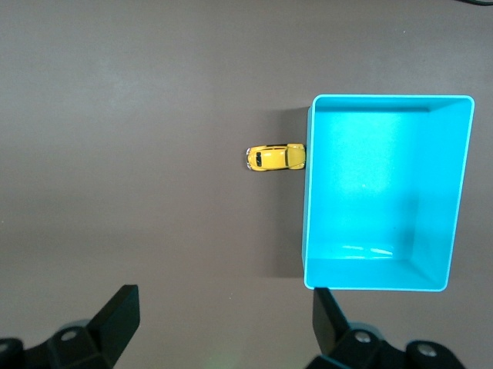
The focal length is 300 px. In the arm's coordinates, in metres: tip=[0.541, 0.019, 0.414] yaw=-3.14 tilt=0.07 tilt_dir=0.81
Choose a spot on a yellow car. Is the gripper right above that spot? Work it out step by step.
Yellow car: at (290, 155)
Spot straight below the gripper: (250, 181)
Error right in the picture ≈ 0.071 m
Error up in the picture ≈ 0.051 m
Picture right, in the arm's axes = (cos(yaw), sin(yaw)) = (cos(-3.14), sin(-3.14)) = (-1.000, -0.002)
Picture up, in the arm's axes = (-sin(yaw), cos(yaw)) = (0.002, -1.000)
Move = error right × picture right + error up × picture up = 0.071 × (-1.000, -0.002) + 0.051 × (0.002, -1.000) = (-0.071, -0.051) m
Goal = tip + move = (0.541, 0.019) + (-0.071, -0.051) = (0.470, -0.032) m
Distance to move = √((-0.071)² + (-0.051)²) = 0.087 m
Lined up (within 0.02 m)? 0.087 ≥ 0.02, so no
